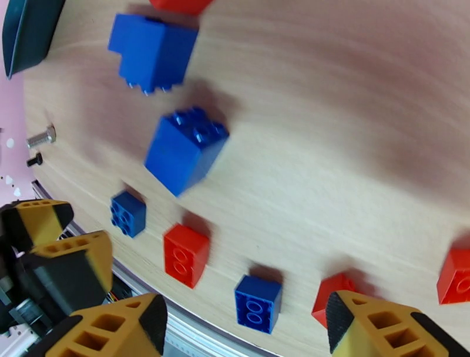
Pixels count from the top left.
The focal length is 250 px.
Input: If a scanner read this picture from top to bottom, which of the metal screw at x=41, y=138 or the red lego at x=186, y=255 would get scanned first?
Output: the metal screw
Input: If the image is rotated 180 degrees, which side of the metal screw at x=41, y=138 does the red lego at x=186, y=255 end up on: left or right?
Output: left
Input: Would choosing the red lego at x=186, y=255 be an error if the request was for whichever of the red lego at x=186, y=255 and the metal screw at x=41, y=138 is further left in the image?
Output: yes
